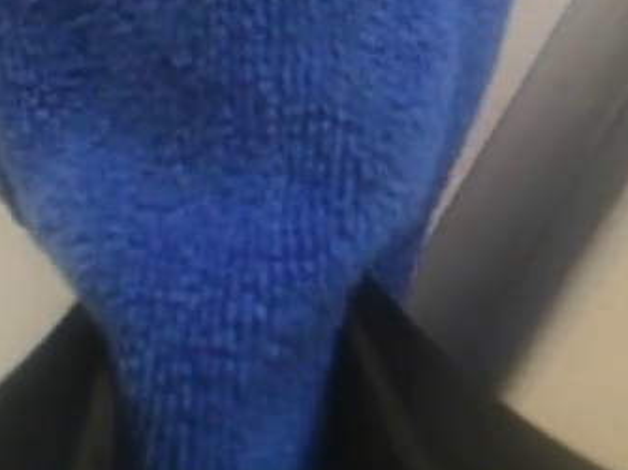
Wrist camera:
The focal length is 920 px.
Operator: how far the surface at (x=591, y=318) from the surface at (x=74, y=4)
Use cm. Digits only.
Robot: 9.2
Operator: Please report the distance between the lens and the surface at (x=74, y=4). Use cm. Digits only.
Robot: 8.9
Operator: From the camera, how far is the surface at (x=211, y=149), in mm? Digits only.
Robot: 92
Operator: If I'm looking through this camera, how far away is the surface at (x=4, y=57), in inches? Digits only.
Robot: 3.6
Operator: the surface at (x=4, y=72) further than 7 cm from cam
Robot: yes
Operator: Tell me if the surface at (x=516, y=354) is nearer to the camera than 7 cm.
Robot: no
